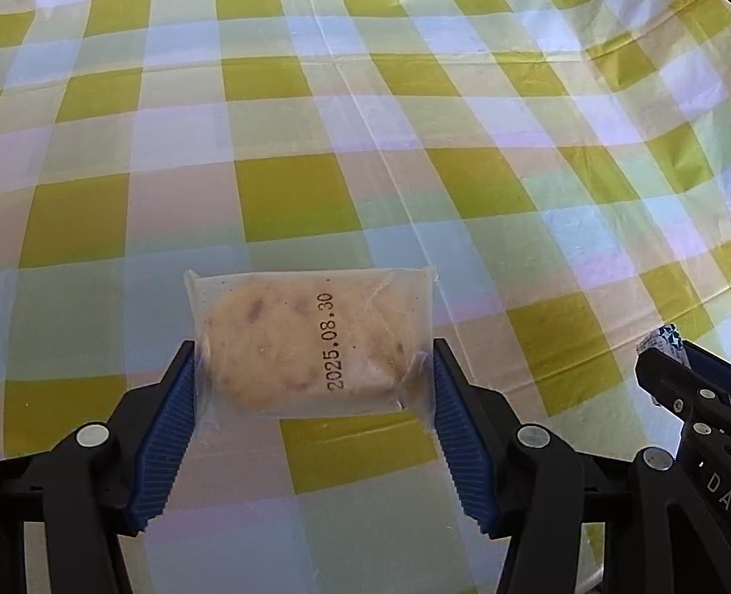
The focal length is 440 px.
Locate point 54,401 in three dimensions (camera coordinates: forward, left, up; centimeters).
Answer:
(14.1, 12.0, -4.6)

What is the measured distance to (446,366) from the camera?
107 mm

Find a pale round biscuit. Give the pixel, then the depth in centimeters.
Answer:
(311, 340), 11.1 centimeters

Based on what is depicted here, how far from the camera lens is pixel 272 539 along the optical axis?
13.9 cm

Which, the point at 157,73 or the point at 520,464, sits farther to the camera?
the point at 157,73

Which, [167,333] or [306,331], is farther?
[167,333]

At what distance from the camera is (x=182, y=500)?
0.138 metres

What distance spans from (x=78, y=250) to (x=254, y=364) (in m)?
0.131

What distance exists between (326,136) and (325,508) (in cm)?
19.7

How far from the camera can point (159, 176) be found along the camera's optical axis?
206mm

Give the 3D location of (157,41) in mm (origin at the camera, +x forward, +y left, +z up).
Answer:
(266, 155, 191)

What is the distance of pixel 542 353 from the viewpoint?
0.201 meters

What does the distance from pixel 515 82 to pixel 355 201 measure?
205 mm

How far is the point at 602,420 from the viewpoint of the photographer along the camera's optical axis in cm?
18.8

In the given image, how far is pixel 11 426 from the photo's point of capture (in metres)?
0.130

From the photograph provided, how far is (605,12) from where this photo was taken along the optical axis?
0.337 metres

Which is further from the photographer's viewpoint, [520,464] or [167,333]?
[167,333]

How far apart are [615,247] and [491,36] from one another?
0.735 feet
